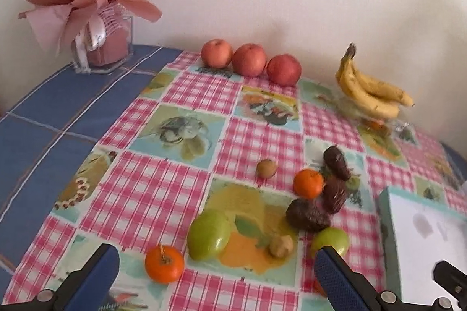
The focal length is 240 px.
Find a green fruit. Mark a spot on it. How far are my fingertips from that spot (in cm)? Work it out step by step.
Where the fingertips would meet: at (214, 238), depth ≈ 13.1 cm
Green fruit: at (211, 227), depth ≈ 21.0 cm
Forward = object depth − fingertip depth = 21.0 − 13.1 = 7.9 cm
Right of the fingertips ≈ -0.3 cm
Down from the fingertips ≈ 1.2 cm
Straight-line distance = √(forward² + right² + down²) = √(7.9² + (-0.3)² + 1.2²) = 8.0 cm
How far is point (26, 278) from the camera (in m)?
0.171
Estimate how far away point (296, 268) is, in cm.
22.4
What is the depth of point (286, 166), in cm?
31.8
